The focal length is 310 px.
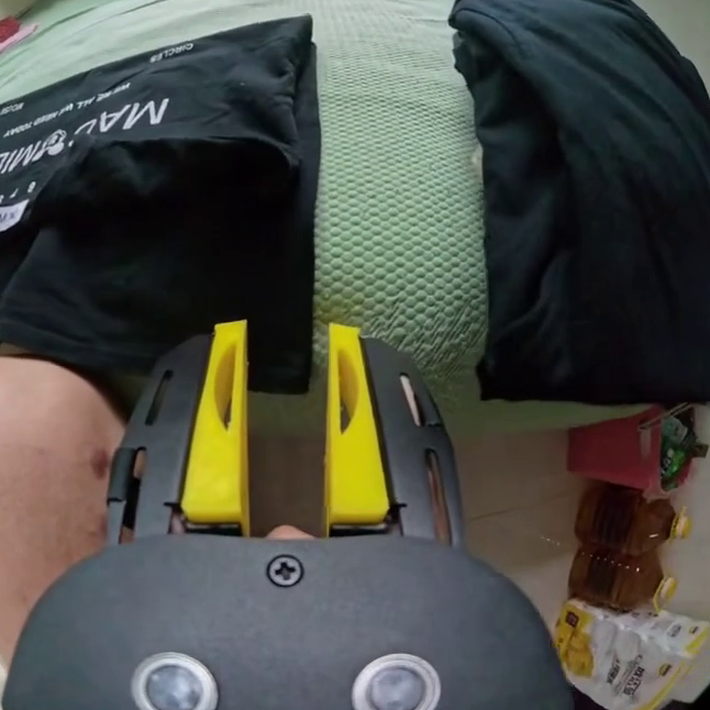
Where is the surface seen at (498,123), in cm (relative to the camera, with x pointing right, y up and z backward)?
(8.6, 12.4, -13.3)

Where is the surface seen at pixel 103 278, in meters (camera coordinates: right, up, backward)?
(-0.169, 0.052, -0.157)

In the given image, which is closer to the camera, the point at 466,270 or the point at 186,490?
the point at 186,490

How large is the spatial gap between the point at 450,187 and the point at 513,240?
0.450 ft

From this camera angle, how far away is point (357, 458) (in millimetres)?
74

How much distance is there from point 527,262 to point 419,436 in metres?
0.076

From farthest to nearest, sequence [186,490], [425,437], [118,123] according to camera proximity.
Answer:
[118,123]
[425,437]
[186,490]

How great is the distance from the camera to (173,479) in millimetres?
59

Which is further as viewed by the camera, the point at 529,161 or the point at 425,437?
the point at 529,161

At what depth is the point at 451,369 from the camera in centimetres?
21.7

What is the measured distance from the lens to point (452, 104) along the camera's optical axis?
0.246 m

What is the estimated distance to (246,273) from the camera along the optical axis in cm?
17.7

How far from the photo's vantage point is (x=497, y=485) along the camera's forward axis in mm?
733

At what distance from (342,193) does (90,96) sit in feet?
1.157

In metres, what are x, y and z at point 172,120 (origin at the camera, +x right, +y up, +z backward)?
(-0.154, 0.212, -0.190)

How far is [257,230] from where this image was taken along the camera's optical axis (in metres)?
0.177

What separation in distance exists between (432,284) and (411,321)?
3.0 centimetres

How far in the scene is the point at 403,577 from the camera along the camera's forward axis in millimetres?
48

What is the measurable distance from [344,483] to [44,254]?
10.56 inches

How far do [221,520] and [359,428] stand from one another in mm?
41

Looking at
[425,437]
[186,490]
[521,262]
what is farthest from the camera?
[521,262]

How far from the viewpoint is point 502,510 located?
0.724 meters

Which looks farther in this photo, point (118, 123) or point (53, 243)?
point (118, 123)
